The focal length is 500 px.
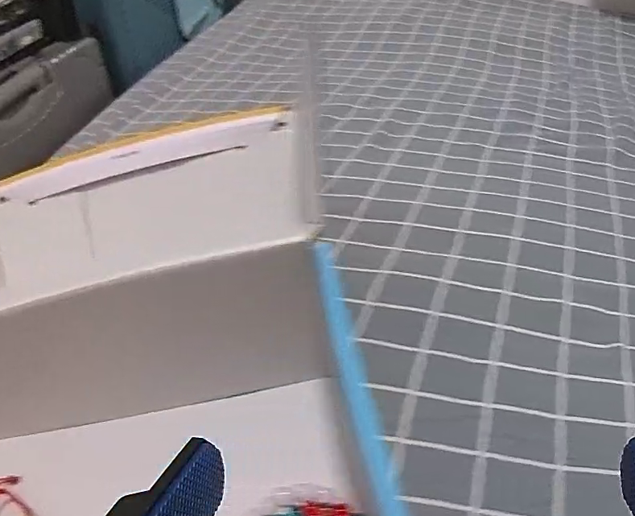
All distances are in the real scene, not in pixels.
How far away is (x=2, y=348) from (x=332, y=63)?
708 millimetres

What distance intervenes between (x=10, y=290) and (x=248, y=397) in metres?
0.33

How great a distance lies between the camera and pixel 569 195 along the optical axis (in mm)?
473

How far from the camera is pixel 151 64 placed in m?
0.96

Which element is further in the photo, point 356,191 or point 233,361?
point 356,191

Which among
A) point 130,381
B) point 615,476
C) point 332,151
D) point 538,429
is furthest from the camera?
point 332,151

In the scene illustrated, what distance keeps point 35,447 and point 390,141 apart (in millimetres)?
501

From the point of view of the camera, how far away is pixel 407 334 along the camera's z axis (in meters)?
0.35

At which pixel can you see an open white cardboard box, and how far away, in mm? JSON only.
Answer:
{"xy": [119, 344], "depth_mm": 279}

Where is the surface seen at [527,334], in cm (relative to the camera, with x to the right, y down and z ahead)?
(15.3, 5.5, 33.7)

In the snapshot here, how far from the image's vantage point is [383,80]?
2.456ft

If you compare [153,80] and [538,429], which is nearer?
[538,429]

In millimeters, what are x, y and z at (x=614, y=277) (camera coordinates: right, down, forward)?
(254, 13, 372)

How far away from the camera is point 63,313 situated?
25.7 cm

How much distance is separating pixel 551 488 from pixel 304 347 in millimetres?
175

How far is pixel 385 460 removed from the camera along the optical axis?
0.16 m

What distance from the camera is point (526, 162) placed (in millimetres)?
530

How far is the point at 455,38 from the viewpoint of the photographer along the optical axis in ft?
2.73
